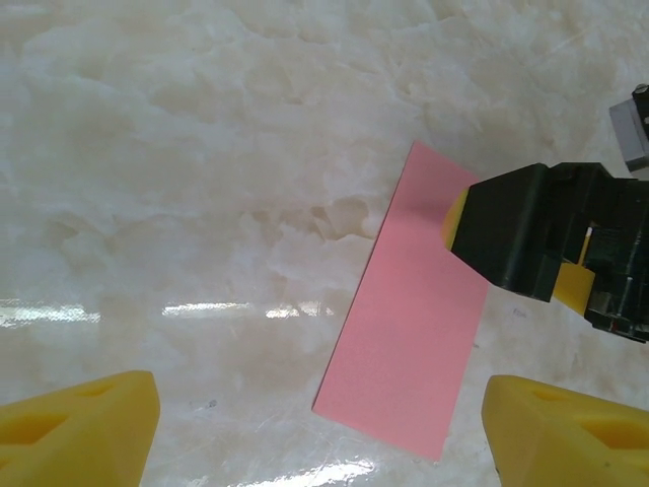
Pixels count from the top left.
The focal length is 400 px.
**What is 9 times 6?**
Nine times six is 54.

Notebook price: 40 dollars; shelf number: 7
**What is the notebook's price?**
40 dollars

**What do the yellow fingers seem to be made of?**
They seem to be made of plastic.

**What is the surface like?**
It is a glossy, pale, marble-patterned surface.

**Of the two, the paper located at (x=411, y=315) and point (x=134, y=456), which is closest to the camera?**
point (x=134, y=456)

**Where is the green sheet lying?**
The sheet is pink, not green.

